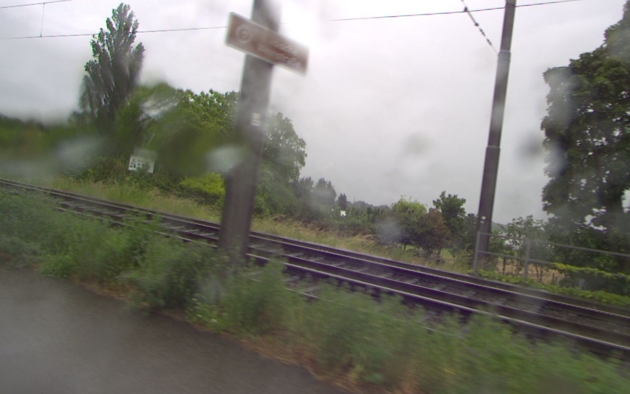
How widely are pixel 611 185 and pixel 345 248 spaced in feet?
24.5

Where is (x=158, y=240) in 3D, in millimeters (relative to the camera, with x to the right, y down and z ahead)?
(-1630, 443, 5093)

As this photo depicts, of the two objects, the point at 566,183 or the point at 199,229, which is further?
the point at 199,229

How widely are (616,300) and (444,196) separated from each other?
27.3 m

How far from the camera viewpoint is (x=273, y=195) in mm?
62158

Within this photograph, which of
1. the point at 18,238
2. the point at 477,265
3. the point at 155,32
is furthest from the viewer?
the point at 477,265

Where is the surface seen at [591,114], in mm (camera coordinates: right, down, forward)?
(8555, -2464, 13417)

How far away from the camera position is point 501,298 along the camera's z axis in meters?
9.15

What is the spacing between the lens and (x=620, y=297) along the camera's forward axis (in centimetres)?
939

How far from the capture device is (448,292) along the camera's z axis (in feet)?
31.0

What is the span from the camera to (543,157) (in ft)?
40.3

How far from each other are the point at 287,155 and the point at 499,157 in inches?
2276

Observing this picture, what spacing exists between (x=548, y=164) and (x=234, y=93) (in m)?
57.8

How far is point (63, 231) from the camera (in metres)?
6.00

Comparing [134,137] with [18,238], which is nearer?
[18,238]

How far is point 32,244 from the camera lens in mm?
6336

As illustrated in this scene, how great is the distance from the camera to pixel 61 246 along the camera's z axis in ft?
20.9

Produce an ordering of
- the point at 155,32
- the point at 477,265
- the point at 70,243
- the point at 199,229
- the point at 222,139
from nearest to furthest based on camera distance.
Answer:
the point at 155,32, the point at 70,243, the point at 477,265, the point at 199,229, the point at 222,139

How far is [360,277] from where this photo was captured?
9596mm

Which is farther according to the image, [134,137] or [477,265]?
[134,137]

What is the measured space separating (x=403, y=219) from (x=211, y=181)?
44.6ft

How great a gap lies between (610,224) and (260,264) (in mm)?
9607

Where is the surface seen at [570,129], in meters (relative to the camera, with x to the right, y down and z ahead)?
(6.79, -1.73, 11.59)
